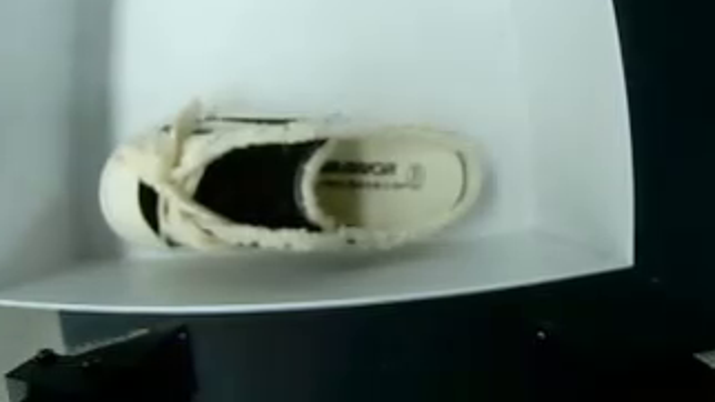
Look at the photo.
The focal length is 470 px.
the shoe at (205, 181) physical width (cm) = 7.4
